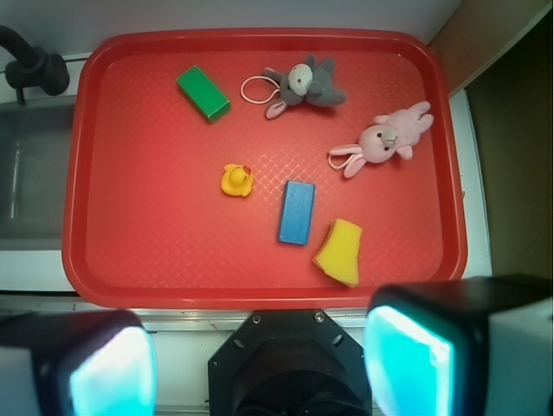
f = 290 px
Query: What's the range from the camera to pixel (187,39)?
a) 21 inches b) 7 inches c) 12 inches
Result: c)
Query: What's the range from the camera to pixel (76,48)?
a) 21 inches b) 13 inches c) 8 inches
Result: b)
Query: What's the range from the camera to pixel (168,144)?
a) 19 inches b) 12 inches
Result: b)
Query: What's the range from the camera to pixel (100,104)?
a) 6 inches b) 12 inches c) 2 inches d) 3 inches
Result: b)
